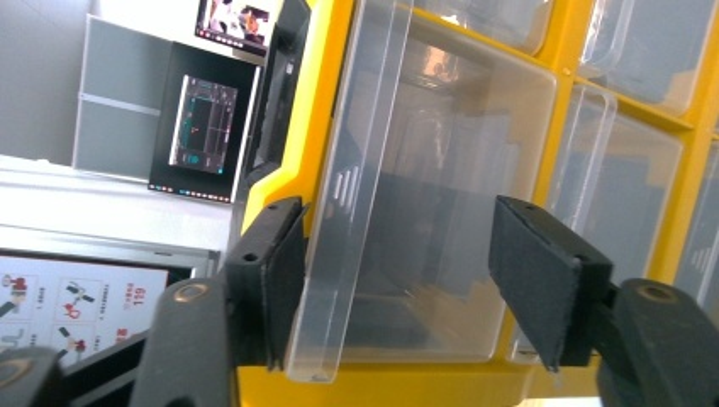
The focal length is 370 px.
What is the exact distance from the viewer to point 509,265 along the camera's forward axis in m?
0.096

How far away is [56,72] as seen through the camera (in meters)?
2.237

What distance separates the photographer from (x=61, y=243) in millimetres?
1028

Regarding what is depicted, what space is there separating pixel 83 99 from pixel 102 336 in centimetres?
105.9

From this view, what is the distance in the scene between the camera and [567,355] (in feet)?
0.246

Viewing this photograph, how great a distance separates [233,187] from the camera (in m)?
1.497

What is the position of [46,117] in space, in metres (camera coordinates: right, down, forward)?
(-1.924, -0.526, 2.236)

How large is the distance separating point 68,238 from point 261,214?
124.9 cm

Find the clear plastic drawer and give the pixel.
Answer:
(399, 204)

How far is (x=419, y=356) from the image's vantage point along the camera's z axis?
0.134m

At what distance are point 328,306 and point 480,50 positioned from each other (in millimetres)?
102

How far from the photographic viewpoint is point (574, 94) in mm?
143

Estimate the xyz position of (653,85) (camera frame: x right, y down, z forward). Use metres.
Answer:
(0.134, -0.054, 0.167)

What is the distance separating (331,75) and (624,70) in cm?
13.6

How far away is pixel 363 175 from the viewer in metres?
0.107

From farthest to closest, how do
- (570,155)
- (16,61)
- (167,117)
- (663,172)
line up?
(16,61) → (167,117) → (663,172) → (570,155)

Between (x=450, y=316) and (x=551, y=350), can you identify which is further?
(x=450, y=316)

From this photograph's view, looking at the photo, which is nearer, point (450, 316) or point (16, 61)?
point (450, 316)
